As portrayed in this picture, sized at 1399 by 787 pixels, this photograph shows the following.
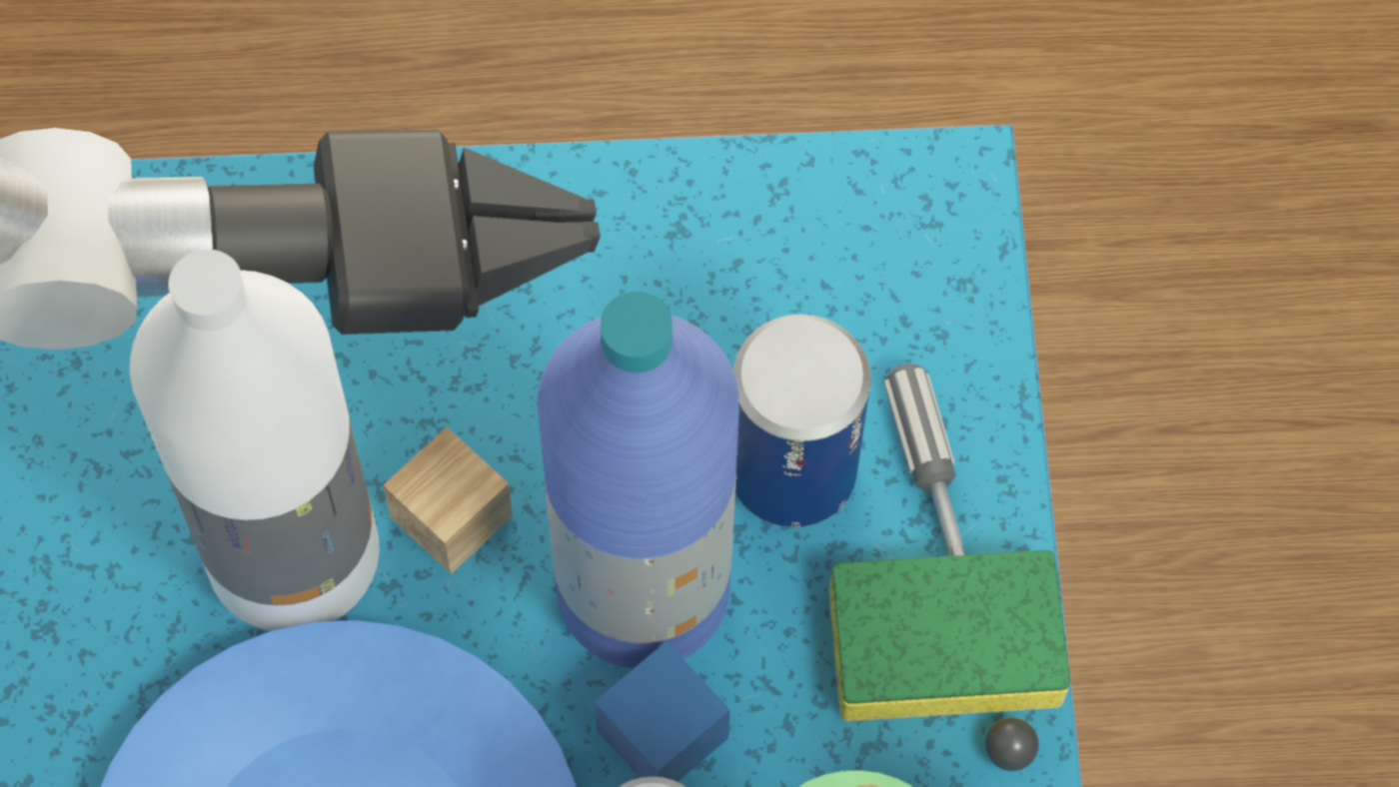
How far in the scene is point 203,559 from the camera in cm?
146.0

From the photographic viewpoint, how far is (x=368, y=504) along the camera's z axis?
1.47m

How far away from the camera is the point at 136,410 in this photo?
1.55 metres

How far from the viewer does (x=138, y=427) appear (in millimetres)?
1548

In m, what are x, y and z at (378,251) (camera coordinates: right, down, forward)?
(-0.153, -0.068, 1.431)

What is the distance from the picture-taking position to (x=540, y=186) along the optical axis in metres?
1.48

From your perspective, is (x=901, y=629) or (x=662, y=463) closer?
(x=662, y=463)

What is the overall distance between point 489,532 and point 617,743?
133 millimetres

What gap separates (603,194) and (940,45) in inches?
40.59

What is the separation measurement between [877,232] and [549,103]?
999 mm

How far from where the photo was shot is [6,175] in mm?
1372

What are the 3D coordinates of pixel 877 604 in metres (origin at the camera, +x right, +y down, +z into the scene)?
(0.088, 0.104, 1.476)

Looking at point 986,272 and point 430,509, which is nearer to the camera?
point 430,509

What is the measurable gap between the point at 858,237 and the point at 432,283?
0.27 meters

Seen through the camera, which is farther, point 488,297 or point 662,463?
point 488,297

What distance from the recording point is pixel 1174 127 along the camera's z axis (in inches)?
100.54

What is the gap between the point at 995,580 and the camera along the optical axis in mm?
1482
